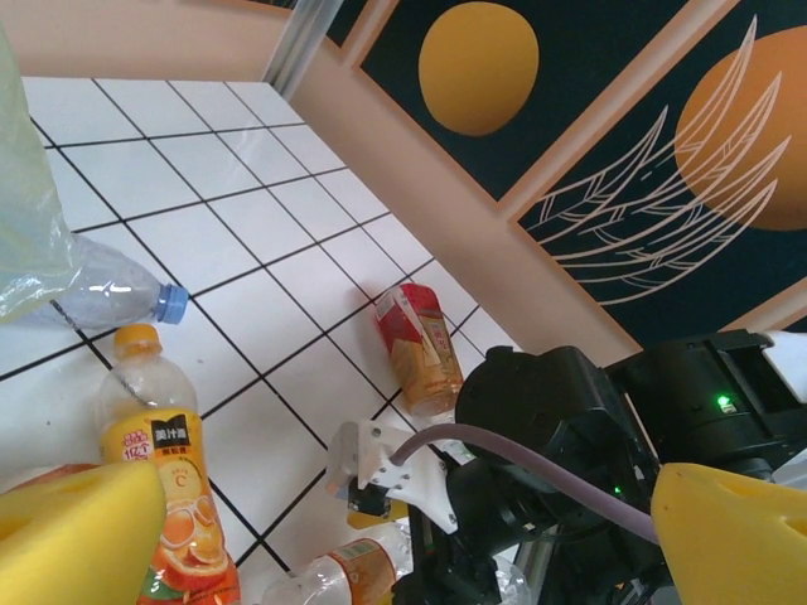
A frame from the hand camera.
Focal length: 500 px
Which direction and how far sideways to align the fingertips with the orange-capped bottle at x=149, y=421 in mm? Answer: left: 160 mm
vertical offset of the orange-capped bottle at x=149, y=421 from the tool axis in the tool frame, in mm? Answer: down: 131 mm
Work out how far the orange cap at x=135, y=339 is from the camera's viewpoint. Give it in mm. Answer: 360 mm
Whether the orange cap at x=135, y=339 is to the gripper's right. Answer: no
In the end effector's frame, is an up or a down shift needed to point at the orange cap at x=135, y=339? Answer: down
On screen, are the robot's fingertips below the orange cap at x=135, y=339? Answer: yes
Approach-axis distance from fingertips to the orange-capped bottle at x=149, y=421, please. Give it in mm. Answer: 176 mm
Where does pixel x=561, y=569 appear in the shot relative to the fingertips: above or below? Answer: below
